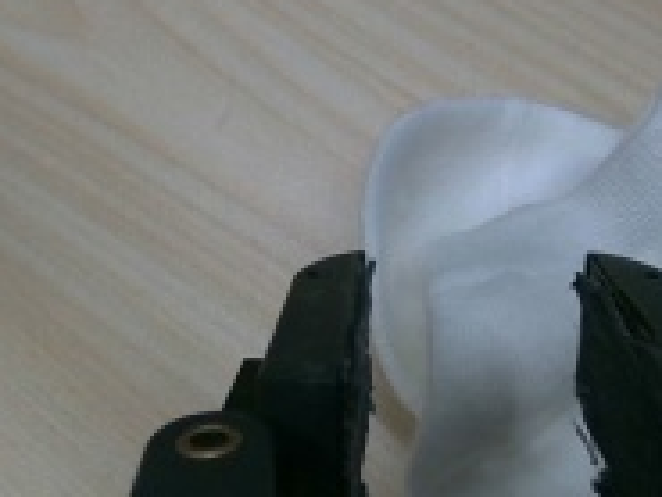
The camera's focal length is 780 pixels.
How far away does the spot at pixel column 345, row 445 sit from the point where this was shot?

7.5cm.

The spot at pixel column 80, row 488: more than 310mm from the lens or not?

No.

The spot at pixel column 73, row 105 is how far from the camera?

17.7cm.

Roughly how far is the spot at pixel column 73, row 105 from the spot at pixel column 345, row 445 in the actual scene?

12.7cm.

